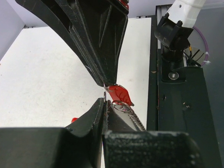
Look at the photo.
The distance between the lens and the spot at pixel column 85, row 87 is 519 mm.
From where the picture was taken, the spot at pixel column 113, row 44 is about 155 mm away.
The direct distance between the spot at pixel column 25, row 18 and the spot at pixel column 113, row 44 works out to 912 mm.
